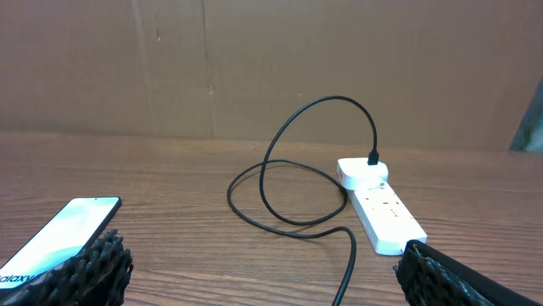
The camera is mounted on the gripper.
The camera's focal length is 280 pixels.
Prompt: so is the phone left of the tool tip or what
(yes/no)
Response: Yes

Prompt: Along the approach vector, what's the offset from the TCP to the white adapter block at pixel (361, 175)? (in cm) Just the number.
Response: 27.6

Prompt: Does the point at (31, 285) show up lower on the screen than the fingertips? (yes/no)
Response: Yes

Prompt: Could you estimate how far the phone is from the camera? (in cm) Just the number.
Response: 34.8

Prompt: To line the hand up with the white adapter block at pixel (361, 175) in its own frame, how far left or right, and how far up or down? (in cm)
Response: right 13.0, down 12.4

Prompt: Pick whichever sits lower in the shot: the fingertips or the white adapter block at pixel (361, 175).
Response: The fingertips

